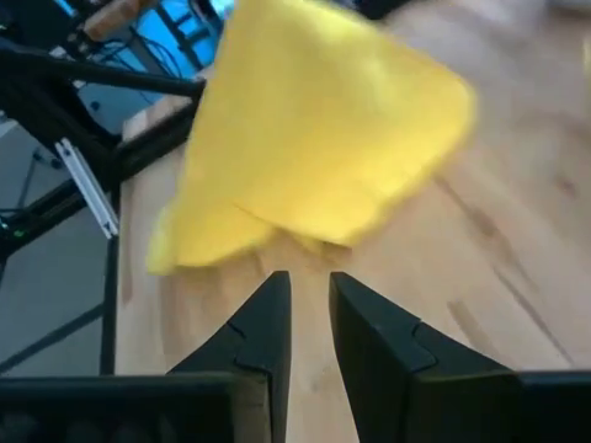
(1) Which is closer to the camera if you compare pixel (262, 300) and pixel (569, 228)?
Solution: Pixel (262, 300) is closest.
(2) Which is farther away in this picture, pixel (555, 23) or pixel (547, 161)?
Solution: I'd go with pixel (555, 23).
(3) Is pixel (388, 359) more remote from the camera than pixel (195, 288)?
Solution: No.
